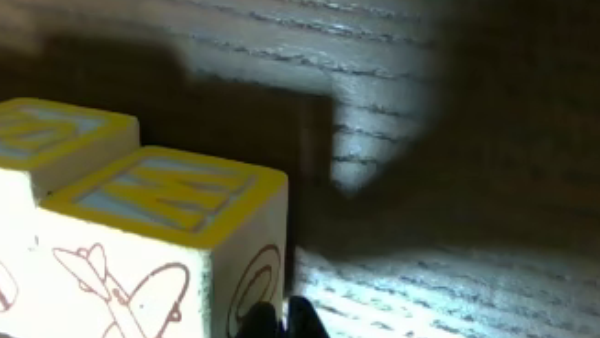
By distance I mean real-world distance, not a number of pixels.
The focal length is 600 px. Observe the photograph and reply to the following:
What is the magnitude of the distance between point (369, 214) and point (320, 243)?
0.037 feet

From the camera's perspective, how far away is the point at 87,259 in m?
0.084

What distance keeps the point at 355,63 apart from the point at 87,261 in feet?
0.163

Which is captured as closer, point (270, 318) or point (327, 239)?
point (270, 318)

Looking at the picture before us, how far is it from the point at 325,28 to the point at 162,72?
3.1 centimetres

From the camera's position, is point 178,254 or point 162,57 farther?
point 162,57

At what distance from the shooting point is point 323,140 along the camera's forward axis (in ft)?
0.325

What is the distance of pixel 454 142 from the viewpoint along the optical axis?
3.63 inches

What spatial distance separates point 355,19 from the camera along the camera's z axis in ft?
0.296

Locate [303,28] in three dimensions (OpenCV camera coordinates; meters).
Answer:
(0.001, -0.022, 0.093)

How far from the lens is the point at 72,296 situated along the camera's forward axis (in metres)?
0.088

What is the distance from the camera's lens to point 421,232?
0.100 meters

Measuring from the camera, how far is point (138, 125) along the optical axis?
4.19 inches

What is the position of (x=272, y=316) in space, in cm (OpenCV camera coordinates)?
(-0.4, 2.1, 8.6)

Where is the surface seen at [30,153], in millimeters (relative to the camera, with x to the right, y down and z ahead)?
(-42, -2, 90)

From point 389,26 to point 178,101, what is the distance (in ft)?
0.131

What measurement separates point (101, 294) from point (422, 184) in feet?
0.170

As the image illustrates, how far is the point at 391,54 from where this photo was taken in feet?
0.296

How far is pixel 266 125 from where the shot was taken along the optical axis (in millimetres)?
102
